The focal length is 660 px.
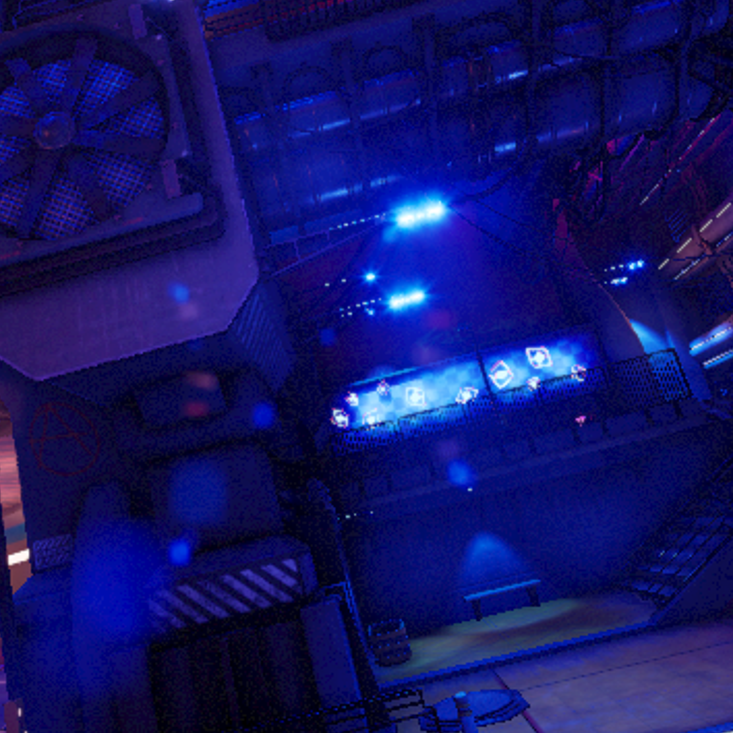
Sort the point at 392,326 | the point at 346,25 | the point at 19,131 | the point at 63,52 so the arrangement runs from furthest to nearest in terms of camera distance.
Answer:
the point at 392,326
the point at 346,25
the point at 63,52
the point at 19,131

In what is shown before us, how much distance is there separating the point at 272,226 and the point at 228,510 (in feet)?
19.9

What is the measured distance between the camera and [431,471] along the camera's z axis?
76.2 ft

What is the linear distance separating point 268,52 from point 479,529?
647 inches

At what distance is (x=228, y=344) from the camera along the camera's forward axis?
11.0 metres

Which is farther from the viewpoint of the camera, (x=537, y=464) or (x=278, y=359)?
(x=537, y=464)

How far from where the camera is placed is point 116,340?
10.1 m

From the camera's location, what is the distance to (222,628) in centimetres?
1160

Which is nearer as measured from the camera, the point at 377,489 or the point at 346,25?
the point at 346,25

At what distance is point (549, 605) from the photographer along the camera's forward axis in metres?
21.4

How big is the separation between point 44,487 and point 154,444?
162 inches

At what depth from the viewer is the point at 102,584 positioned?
12.7m

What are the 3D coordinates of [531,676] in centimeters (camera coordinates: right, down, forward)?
(339, 653, 1435)

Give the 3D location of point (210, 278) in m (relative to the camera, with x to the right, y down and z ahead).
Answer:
(-2.53, -1.40, 10.35)

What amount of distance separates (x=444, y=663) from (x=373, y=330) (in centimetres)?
1760

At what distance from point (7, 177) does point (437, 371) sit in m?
22.5

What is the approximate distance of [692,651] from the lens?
13.6 meters

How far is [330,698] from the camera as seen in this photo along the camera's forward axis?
10.8 meters

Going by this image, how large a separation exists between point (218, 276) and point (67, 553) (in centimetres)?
812

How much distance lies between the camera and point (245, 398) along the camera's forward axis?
1265cm

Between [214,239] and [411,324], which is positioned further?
[411,324]

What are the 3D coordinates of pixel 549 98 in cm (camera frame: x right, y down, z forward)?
(362, -541, 1387)

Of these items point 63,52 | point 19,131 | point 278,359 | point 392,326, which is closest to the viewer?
point 19,131
